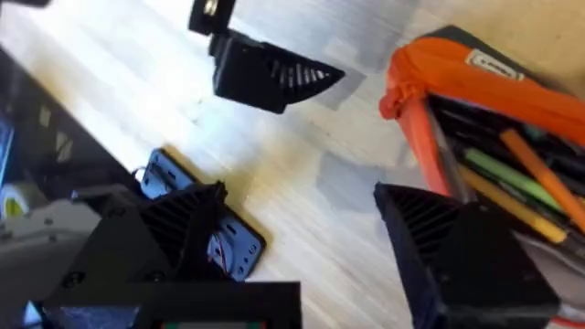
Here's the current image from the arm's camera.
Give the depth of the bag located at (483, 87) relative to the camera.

approximately 202 mm

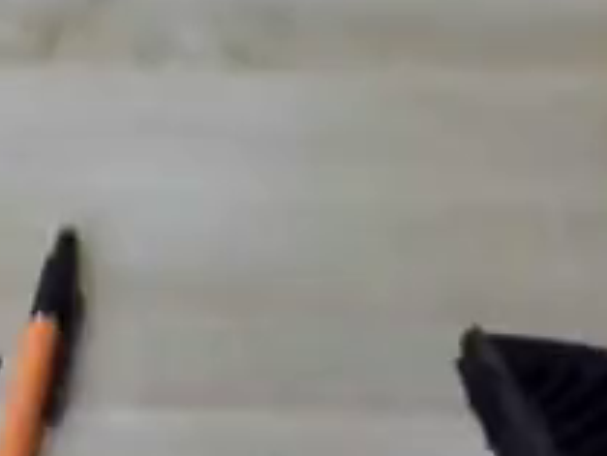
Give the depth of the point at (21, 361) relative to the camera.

approximately 304 mm

